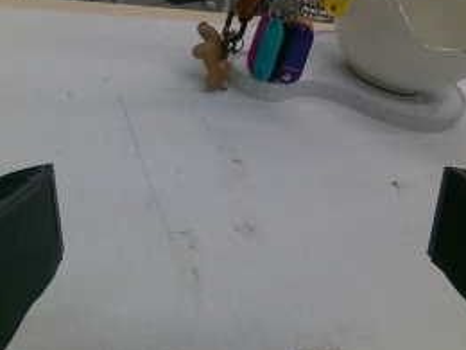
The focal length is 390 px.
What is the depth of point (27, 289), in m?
0.074
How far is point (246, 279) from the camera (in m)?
0.188
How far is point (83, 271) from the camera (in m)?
0.172
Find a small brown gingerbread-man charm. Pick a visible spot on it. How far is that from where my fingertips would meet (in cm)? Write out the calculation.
Where the fingertips would meet: pixel (239, 185), depth ~ 11.4 cm
Small brown gingerbread-man charm: pixel (207, 51), depth ~ 30.2 cm
Forward = object depth - fingertip depth = 30.2 - 11.4 = 18.8 cm
Right of the fingertips ~ -0.9 cm
Down from the fingertips ~ -9.2 cm
Total distance = sqrt(forward**2 + right**2 + down**2) = sqrt(18.8**2 + (-0.9)**2 + (-9.2)**2) = 20.9 cm
